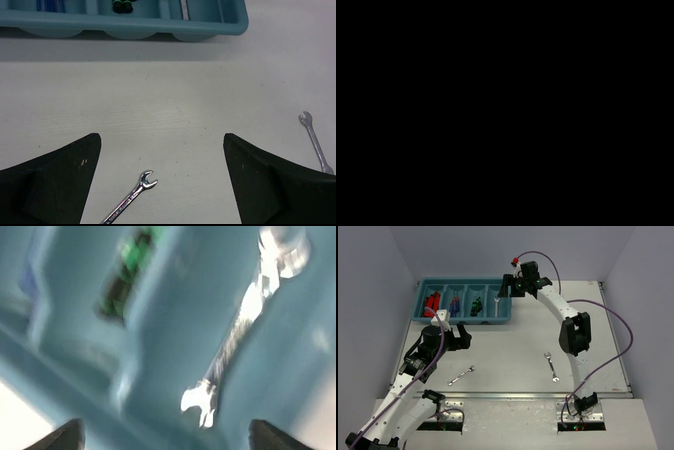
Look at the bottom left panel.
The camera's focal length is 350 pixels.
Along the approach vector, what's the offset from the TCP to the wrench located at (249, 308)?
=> Around 148 mm.
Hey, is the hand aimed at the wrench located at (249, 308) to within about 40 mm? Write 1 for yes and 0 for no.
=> 0
